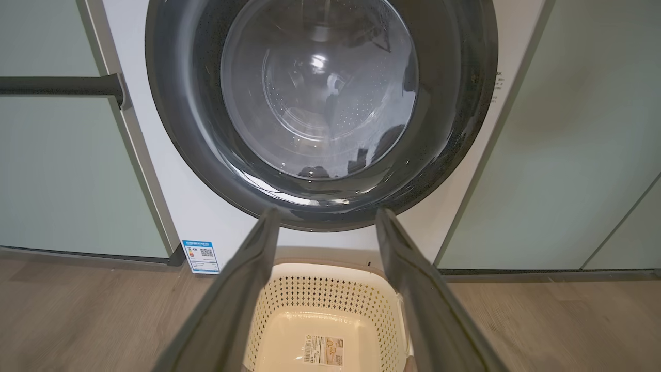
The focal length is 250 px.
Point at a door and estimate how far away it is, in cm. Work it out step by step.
Location: (181, 129)
Opposite edges: (159, 115), (484, 115)
Size in pixels = 484 - 159 = 325 px
Real size ≈ 47.2 cm
Depth = focal length · real size / size in pixels = 250 · 47.2 / 325 = 36.3 cm
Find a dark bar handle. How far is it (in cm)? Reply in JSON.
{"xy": [57, 86], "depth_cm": 37.8}
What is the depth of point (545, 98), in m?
0.391
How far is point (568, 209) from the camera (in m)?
0.528
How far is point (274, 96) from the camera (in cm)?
42.0
